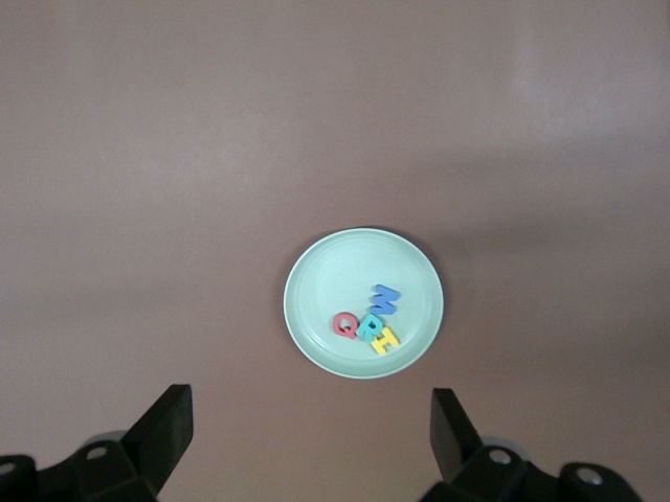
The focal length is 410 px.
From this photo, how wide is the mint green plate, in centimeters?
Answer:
20.1 cm
